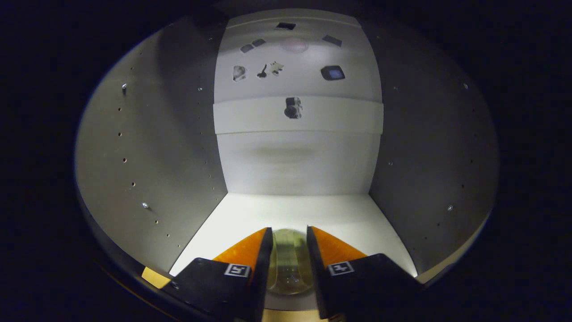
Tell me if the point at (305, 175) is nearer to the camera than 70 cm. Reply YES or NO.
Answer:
YES.
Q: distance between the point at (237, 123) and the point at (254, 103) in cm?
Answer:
The Euclidean distance from the point at (237, 123) to the point at (254, 103) measures 5.6 cm.
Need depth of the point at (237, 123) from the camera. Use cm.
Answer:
From the viewpoint of this photo, the point at (237, 123) is 26.4 cm away.
